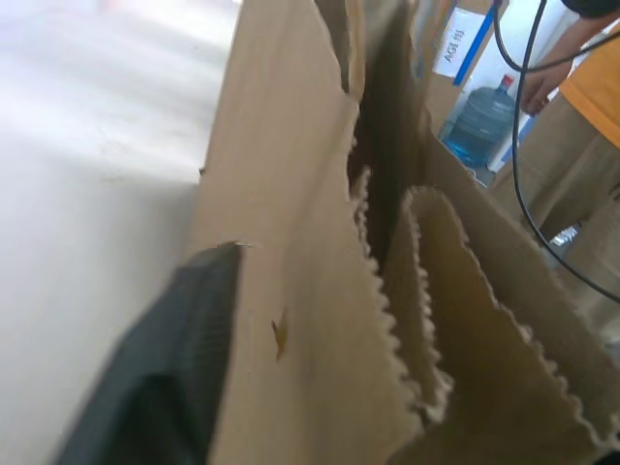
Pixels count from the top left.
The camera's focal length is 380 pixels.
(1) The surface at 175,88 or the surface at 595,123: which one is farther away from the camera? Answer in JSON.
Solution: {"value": "surface at 595,123"}
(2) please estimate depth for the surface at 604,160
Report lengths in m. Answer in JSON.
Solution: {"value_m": 0.708}
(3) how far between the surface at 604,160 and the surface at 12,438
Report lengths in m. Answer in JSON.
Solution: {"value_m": 0.898}
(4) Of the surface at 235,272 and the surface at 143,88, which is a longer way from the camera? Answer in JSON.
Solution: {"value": "surface at 143,88"}
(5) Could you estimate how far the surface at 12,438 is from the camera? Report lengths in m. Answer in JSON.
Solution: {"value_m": 0.148}
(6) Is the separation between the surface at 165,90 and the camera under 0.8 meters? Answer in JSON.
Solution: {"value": true}
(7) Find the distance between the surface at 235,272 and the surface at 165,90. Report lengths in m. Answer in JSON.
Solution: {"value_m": 0.344}
